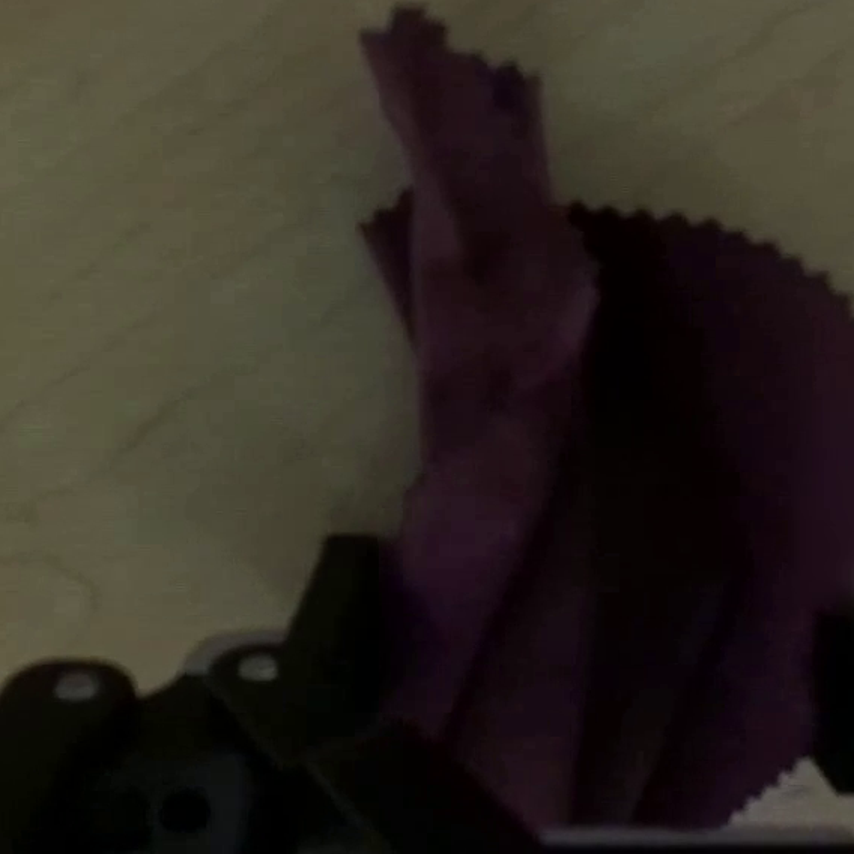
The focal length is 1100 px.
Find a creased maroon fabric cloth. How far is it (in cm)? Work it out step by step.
Location: (692, 444)
Endpoints: (397, 665), (703, 222)
Size in the image = sqrt((703 - 397)^2 + (665 - 222)^2) = 538 px
Actual size: about 7.2 cm
Depth = focal length * actual size / size in the image = 1100 * 7.2 / 538 = 14.7 cm
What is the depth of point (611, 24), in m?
0.137
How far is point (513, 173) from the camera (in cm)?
13.7
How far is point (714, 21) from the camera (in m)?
0.137
